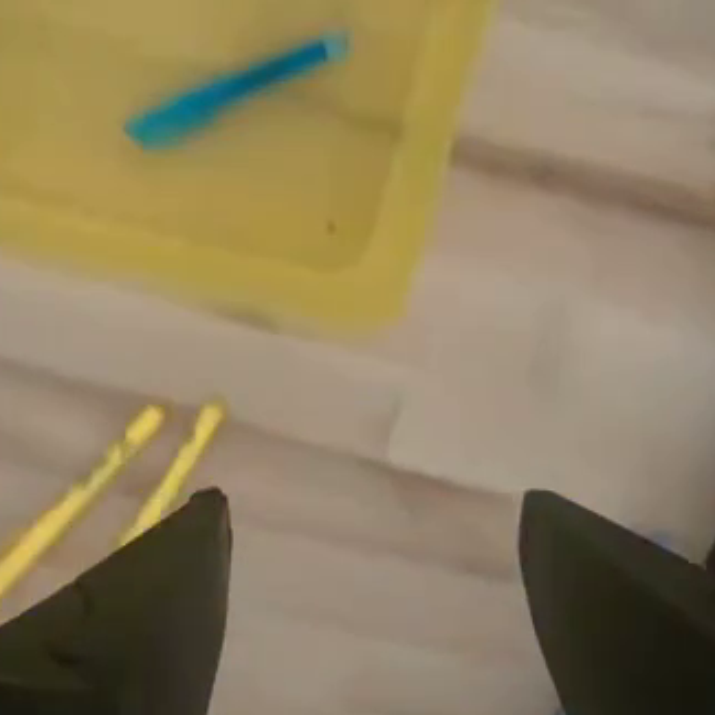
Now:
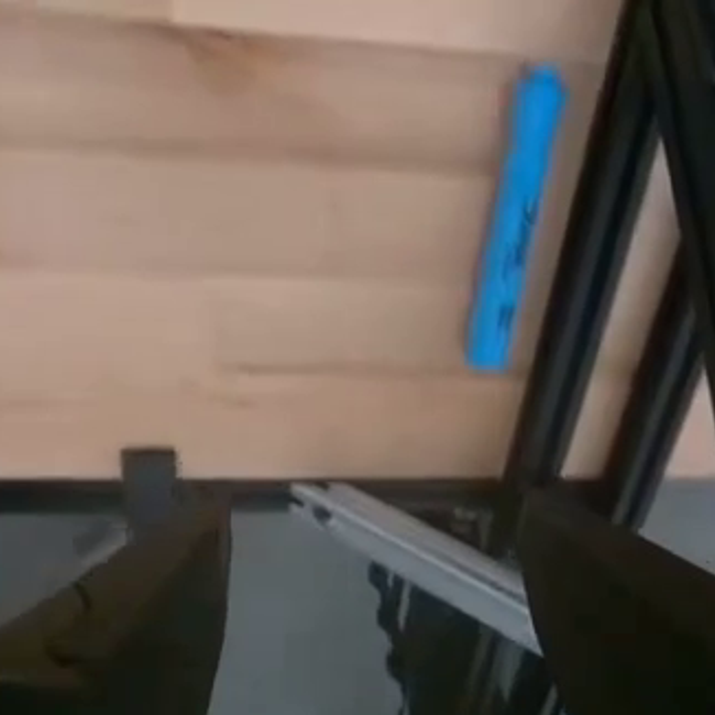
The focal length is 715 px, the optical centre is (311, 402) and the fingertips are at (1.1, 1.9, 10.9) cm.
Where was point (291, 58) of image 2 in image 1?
[474, 500]
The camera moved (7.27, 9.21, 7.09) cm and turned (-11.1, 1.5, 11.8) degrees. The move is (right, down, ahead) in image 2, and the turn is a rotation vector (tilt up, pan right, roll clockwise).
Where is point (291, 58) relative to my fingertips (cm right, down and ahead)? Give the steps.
Match in image 1: (474, 500)
Lens distortion: small
Corrected for the turn = (474, 500) rotated by (11.1, -1.5, -11.8) degrees = (456, 328)
Shift in y = 328 - 58 = 270 px
Pixels from centre = 328 - 402 = -74 px
Depth = (focal length · move down - pixels from centre · move ahead) / shift = (715 · 9.21 - (-74) · 7.09) / 270 = (6585.15 - (-524.66)) / 270 = 7109.81 / 270 = 26.3 cm
Right of the camera = (x - centre x) · depth / focal length = (291 - 311) · 26.3 / 715 = -0.7 cm
Down from the camera = (y - centre y) · depth / focal length = (58 - 402) · 26.3 / 715 = -12.7 cm
Offset = (right, down, depth) - fingertips = (-0.7, -12.7, 26.3) - (1.1, 1.9, 10.9) = (-1.8, -14.6, 15.4) cm
Would closing now pinch that exact spot? no
